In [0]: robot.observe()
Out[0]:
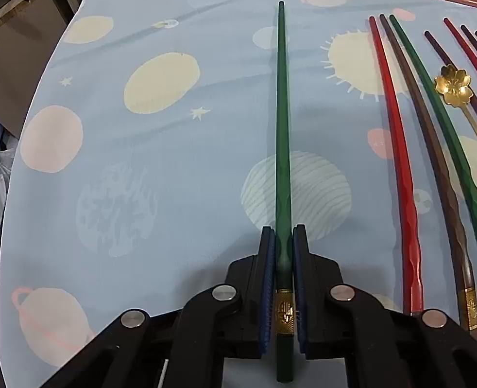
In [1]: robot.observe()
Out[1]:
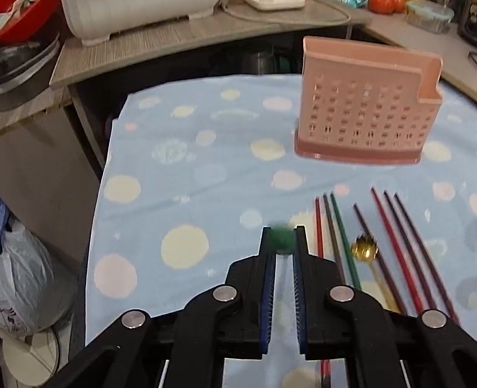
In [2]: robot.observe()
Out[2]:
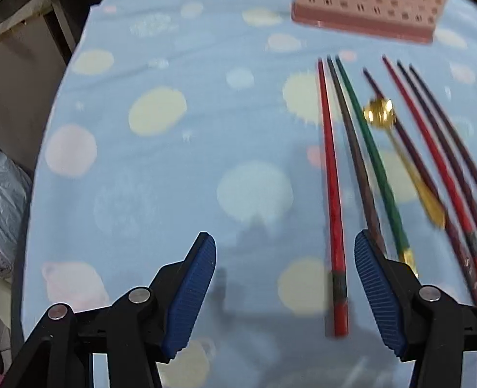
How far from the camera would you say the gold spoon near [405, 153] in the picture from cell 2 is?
about 20.9 centimeters

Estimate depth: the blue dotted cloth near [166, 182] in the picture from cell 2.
about 20.8 centimeters

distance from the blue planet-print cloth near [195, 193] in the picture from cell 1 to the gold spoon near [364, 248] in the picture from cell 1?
about 20.3 centimeters

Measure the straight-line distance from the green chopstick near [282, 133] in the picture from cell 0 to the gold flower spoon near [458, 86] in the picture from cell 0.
about 11.4 centimeters

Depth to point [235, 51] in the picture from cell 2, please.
about 27.6 centimeters

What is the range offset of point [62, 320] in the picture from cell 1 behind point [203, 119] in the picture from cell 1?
about 41.2 centimeters

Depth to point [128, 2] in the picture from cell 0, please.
about 23.2 centimeters

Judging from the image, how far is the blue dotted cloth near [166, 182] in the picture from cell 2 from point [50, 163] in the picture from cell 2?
about 10.5 centimeters

